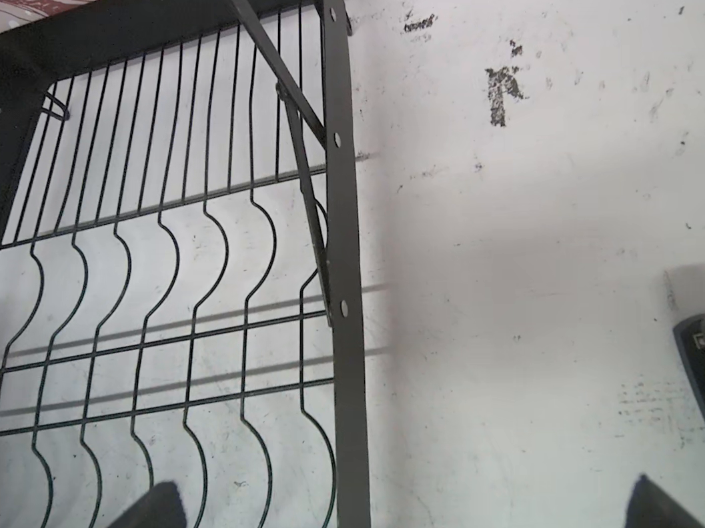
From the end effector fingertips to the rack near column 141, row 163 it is 34 centimeters.
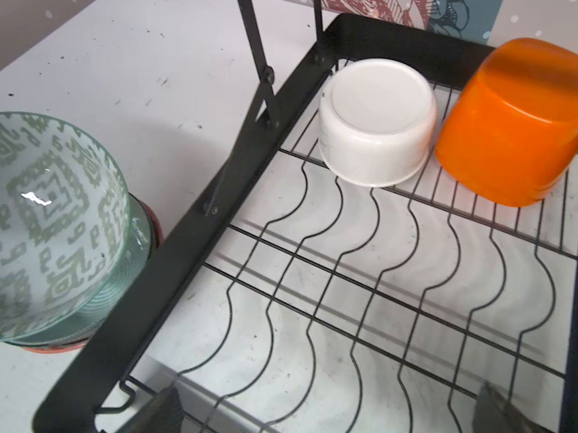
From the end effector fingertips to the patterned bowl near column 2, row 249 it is 24 centimeters.
